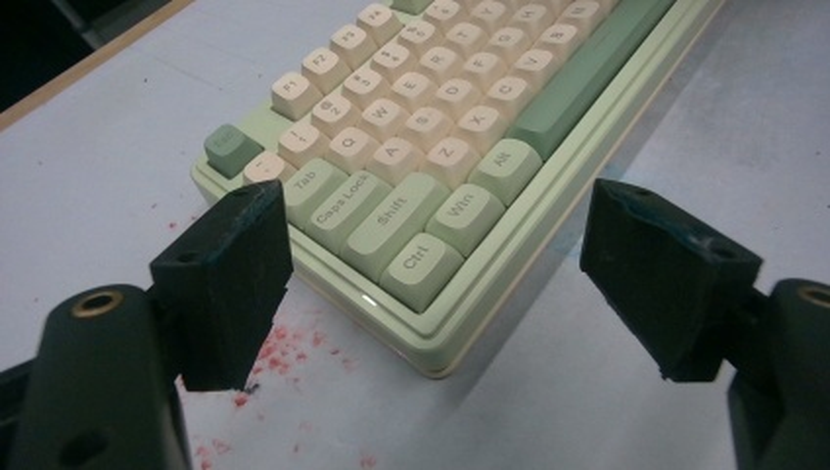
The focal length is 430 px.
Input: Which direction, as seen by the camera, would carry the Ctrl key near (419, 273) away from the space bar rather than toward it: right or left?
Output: left
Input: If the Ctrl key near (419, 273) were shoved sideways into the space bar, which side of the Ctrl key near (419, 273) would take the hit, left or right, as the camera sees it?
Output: right
